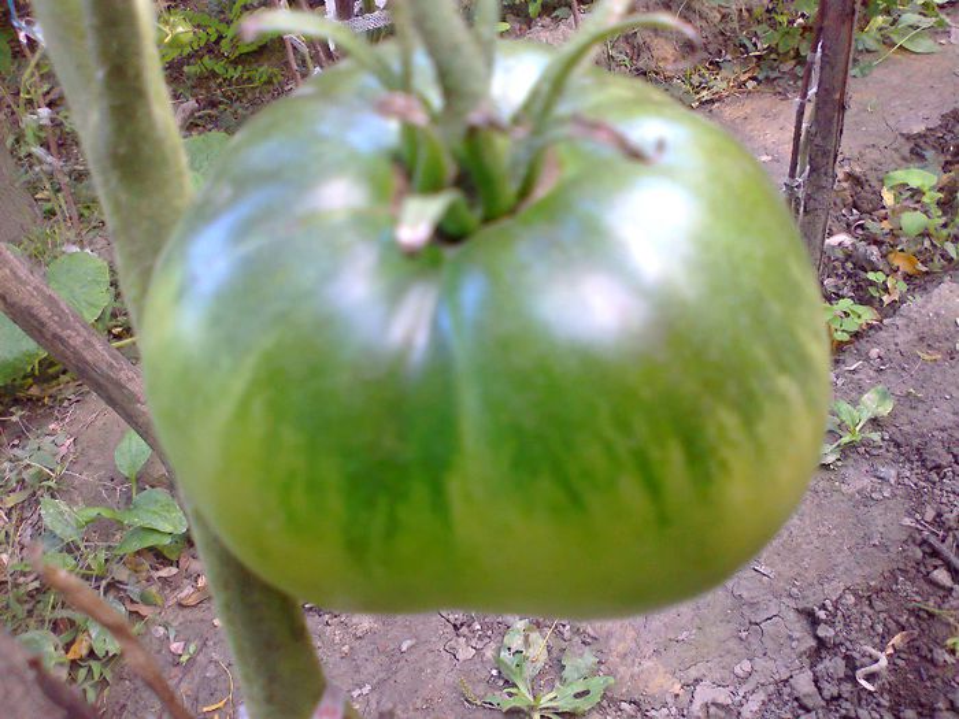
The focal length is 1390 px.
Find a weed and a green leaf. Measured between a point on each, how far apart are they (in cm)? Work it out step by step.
Weed: pixel (530, 666), depth ≈ 117.2 cm
Green leaf: pixel (522, 656), depth ≈ 117.9 cm
Gap in the image plane ≈ 0.9 cm
Depth gap = 117.9 - 117.2 = 0.7 cm
Straight-line distance = sqrt(gap in the image plane^2 + depth gap^2) = sqrt(0.9^2 + 0.7^2) = 1.1 cm
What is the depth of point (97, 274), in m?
1.487
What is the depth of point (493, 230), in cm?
61.0
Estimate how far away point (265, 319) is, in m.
0.598
